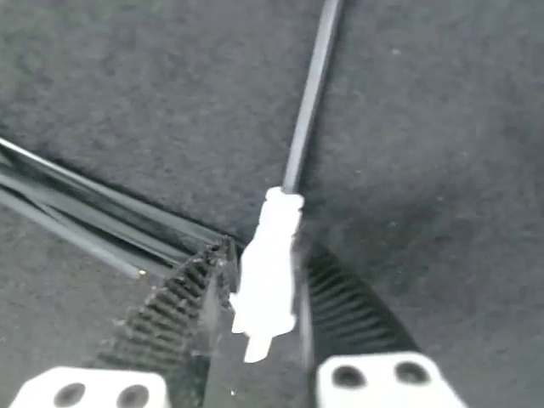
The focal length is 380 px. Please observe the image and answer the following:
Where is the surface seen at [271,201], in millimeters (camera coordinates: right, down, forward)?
(1, 1, 108)

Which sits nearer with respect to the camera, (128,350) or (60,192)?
(128,350)

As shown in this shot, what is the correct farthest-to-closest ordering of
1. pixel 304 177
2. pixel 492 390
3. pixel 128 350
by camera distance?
1. pixel 492 390
2. pixel 304 177
3. pixel 128 350

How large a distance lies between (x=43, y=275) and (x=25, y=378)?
2.42 inches

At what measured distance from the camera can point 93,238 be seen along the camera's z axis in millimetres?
120

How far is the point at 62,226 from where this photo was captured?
119 millimetres

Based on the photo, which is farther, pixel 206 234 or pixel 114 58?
pixel 206 234

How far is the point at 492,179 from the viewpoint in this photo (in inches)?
3.99

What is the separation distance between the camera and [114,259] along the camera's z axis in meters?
0.12

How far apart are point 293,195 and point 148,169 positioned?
0.04m

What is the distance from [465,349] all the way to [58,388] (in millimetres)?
122

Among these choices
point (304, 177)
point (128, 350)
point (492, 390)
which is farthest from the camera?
point (492, 390)

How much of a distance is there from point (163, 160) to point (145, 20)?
3.5cm

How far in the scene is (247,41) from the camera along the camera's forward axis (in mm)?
89

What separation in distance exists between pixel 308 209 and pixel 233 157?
26 millimetres

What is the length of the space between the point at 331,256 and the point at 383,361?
4.0 cm

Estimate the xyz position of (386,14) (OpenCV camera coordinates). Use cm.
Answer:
(2.6, -4.0, 8.5)

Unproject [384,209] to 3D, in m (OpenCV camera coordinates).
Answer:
(0.033, 0.003, 0.108)

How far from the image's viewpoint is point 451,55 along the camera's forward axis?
8.8 cm

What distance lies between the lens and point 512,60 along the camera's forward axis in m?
0.09

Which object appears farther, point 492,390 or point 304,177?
point 492,390

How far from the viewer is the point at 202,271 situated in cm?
11.0

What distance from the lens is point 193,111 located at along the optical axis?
9.9 cm
